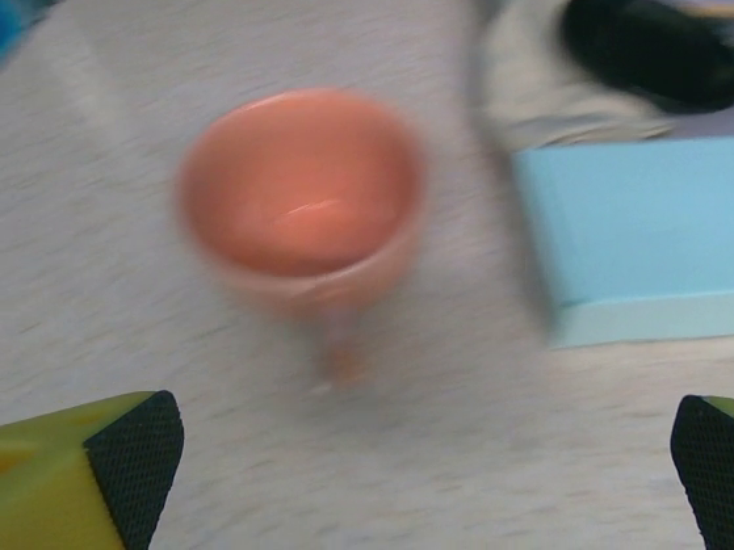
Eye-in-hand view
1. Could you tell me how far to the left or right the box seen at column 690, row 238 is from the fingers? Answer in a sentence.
Taken left-right from the claw, the box seen at column 690, row 238 is located 5.2 in to the right.
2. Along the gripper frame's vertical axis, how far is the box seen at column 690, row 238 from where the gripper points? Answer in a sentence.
In gripper coordinates, the vertical correction needed to align with the box seen at column 690, row 238 is 1.8 in down.
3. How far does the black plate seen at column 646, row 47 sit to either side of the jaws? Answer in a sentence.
The sideways correction needed to align the end effector with the black plate seen at column 646, row 47 is 6.5 in to the right.
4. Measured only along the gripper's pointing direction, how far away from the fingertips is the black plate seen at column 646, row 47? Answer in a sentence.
Depth-wise, along the approach, the black plate seen at column 646, row 47 lies in front of the fingers by 13.6 in.
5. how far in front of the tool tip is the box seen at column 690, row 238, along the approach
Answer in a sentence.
Counting only the direction the gripper points, the box seen at column 690, row 238 is ahead of the jaw tips by 6.4 in.
